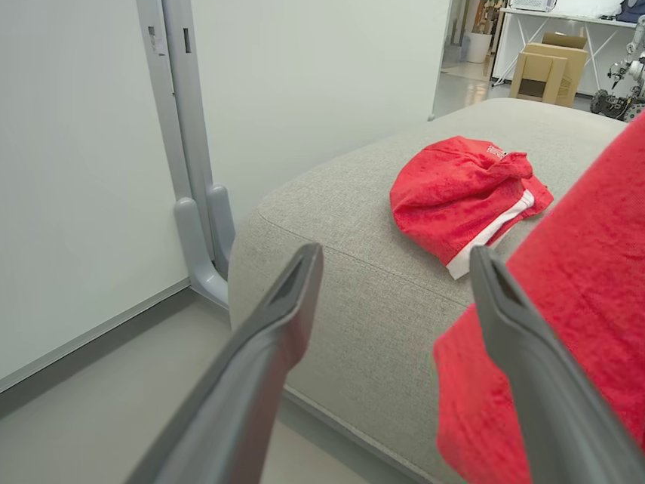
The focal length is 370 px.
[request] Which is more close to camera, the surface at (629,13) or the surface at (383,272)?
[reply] surface at (383,272)
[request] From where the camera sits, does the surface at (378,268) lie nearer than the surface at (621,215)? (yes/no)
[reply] No
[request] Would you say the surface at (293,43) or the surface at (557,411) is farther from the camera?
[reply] surface at (293,43)
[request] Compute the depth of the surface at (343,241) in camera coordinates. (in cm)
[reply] 39.1
